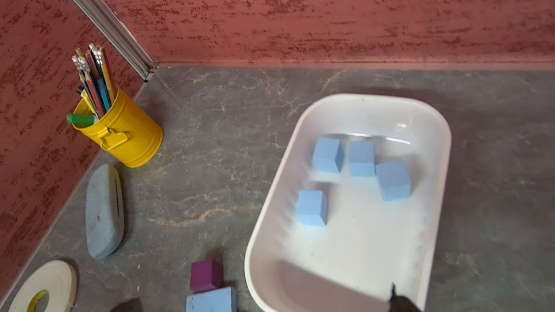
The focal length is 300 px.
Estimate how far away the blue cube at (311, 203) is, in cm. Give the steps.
Physical size: about 3.7 cm
Opposite edges: (311, 225), (312, 191)
Size in pixels = sqrt((312 - 311)^2 + (225 - 191)^2) = 34 px
Depth = focal length * physical size / size in pixels = 300 * 3.7 / 34 = 32.6 cm
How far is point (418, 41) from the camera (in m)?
0.418
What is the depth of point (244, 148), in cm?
47.1
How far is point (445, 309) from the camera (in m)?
0.277
